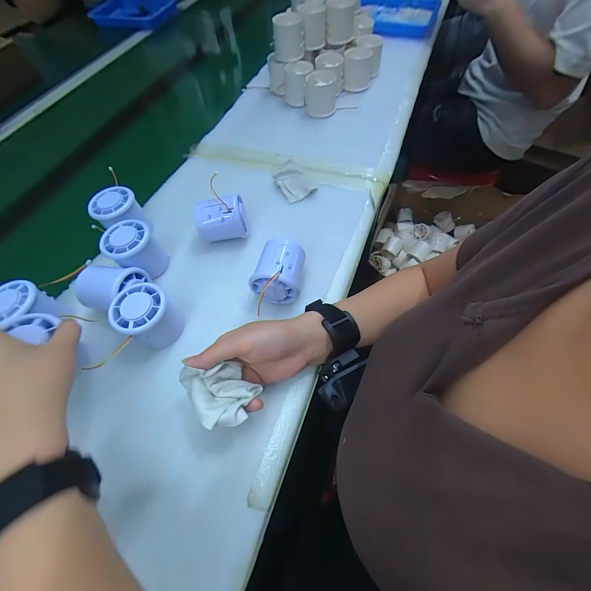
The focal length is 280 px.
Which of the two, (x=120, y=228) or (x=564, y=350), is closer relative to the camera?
(x=564, y=350)

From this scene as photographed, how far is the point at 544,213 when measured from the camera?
0.168m

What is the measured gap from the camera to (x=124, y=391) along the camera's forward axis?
289mm

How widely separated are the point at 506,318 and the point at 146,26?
109.9cm

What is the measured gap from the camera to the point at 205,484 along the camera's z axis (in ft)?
0.820

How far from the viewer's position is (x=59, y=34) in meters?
0.995

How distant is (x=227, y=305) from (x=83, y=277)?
0.154 metres

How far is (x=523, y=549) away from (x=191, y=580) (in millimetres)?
242

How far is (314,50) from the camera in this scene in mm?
530

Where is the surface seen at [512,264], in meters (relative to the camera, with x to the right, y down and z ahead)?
(0.134, -0.019, 0.173)

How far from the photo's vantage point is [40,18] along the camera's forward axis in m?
0.934

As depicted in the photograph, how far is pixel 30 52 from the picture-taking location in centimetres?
105.2

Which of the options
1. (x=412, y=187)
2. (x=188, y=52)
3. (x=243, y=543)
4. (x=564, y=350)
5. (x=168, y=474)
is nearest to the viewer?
(x=564, y=350)

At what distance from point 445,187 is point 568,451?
36.57 inches

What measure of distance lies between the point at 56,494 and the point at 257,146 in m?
0.482

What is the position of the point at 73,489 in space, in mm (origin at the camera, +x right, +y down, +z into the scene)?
(-128, 112, 162)

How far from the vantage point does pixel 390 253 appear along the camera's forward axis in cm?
88.3

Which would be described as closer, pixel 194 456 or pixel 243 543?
pixel 243 543

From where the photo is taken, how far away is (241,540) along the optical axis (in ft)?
0.758

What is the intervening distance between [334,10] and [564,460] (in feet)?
2.373

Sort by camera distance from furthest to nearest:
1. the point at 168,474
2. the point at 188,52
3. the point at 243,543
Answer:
1. the point at 188,52
2. the point at 168,474
3. the point at 243,543

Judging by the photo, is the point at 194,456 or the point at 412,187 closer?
the point at 194,456

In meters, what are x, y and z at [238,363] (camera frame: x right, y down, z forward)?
(-0.050, 0.060, 0.246)
